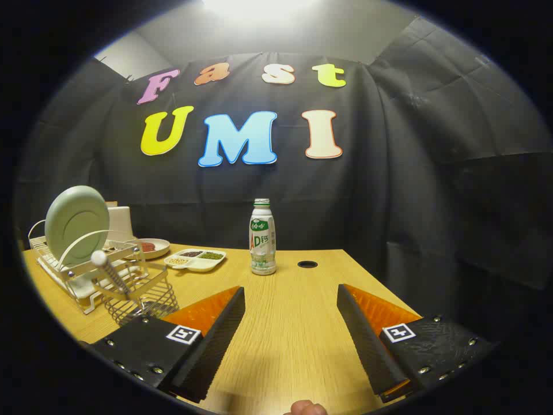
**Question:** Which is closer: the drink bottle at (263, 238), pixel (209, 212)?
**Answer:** The drink bottle at (263, 238) is nearer.

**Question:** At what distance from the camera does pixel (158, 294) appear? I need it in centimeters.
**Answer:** That's 26.9 cm.

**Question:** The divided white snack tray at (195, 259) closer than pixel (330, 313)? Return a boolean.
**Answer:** False

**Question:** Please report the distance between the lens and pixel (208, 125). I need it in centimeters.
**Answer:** Pixel (208, 125) sits about 78.5 cm away.

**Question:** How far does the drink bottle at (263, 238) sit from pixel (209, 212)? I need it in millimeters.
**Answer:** About 441 mm, straight-line.

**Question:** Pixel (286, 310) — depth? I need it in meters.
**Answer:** Roughly 0.252 m.

